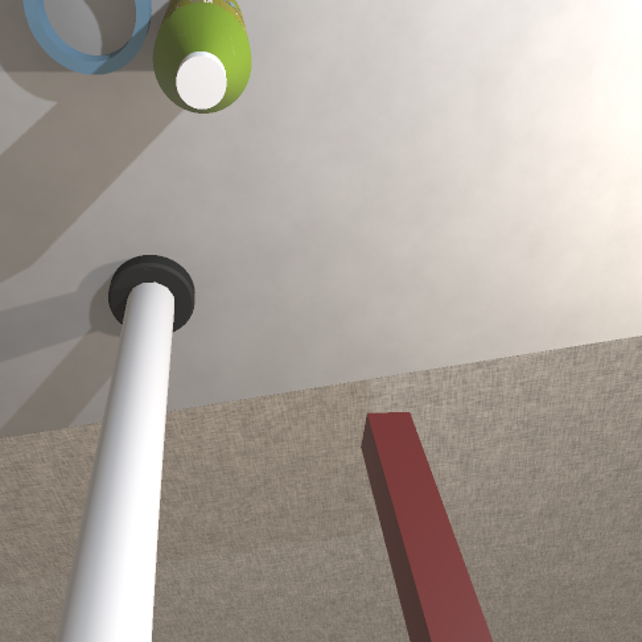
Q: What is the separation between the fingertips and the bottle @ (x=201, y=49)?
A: That's about 32.0 centimeters.
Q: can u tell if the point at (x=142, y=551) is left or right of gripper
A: Left, as far as I can tell.
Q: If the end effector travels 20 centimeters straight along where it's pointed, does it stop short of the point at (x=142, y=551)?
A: No.
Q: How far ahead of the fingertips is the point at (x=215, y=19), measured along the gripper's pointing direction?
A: 34.6 centimeters ahead.
